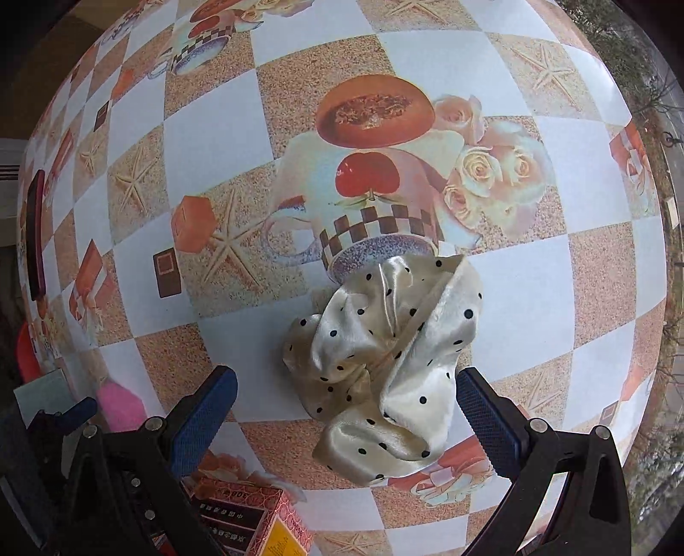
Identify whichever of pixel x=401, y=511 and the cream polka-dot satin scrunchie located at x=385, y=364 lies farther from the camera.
Pixel x=401, y=511

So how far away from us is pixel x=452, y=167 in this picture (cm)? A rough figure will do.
10 centimetres

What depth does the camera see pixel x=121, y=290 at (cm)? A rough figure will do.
13 centimetres

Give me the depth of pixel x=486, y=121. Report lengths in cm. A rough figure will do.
9 centimetres

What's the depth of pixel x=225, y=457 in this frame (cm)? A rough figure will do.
14 centimetres

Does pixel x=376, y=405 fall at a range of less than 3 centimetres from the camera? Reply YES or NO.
NO

